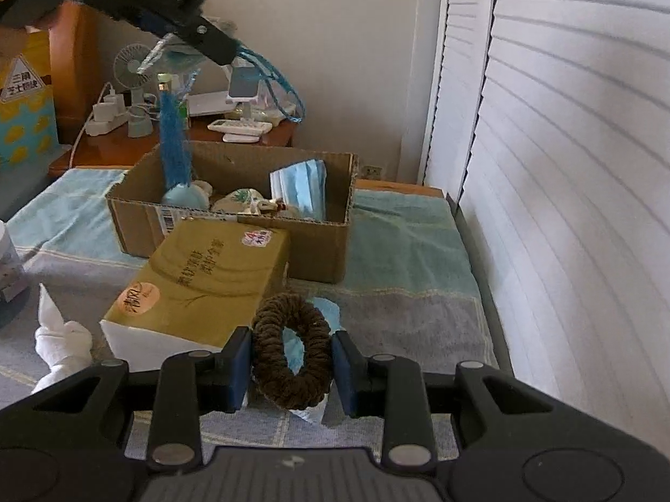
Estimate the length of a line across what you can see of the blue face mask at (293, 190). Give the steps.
Real size ≈ 5.4 cm
Endpoints: (271, 190), (324, 190)
Apparent size = 324 - 271 = 53 px
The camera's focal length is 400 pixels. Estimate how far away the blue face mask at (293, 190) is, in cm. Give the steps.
Depth = focal length · real size / apparent size = 400 · 5.4 / 53 = 40.8 cm
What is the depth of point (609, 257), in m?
0.169
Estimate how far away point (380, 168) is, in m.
1.058
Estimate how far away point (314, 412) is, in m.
0.227
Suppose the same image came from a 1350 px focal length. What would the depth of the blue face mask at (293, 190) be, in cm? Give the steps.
Depth = focal length · real size / apparent size = 1350 · 5.4 / 53 = 137.5 cm
